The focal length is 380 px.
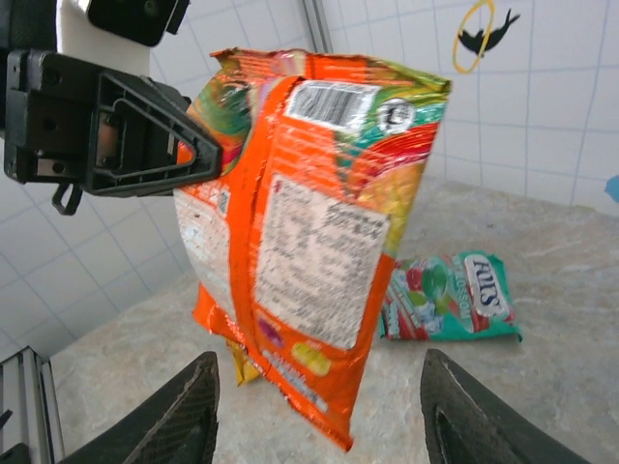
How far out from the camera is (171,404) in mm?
67

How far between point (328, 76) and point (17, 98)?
0.501ft

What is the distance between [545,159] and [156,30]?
22.42 inches

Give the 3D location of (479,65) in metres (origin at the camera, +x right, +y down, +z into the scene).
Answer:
(0.253, -0.255, 0.571)

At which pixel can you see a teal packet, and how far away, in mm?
(455, 295), 437 mm

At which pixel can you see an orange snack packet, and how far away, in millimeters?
(309, 243), 141 millimeters

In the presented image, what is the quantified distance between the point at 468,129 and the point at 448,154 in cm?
7.0

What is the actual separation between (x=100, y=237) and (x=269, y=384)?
413 mm

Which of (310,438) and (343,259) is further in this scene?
(310,438)

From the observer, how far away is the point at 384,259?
0.424ft

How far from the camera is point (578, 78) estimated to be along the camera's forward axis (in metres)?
0.483

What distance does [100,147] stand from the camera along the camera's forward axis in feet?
0.641

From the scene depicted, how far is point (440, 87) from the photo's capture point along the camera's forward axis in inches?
4.36

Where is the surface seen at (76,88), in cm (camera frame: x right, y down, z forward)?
(-11.7, -7.1, 18.5)

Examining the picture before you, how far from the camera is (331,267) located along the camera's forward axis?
0.138 m

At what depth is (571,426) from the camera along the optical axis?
1.049 feet

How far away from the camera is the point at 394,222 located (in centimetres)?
12.4

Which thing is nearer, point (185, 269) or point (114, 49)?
point (114, 49)

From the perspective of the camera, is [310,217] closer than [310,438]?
Yes
